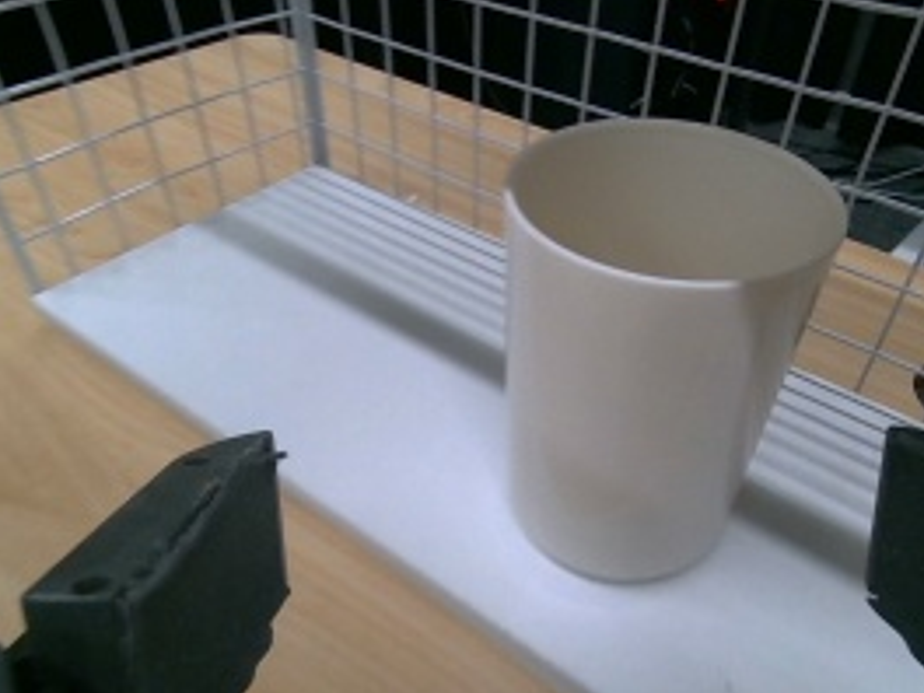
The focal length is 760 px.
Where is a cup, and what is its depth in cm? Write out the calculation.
Location: (670, 222)
Edge pixels: (537, 543), (709, 126)
Size in pixels = √((709 - 537)² + (543 - 126)²) = 451 px
True size ≈ 11.6 cm
Depth = focal length × true size / size in pixels = 760 × 11.6 / 451 = 19.5 cm
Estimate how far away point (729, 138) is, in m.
0.182
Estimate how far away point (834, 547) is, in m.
0.221
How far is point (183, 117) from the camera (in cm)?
46.0
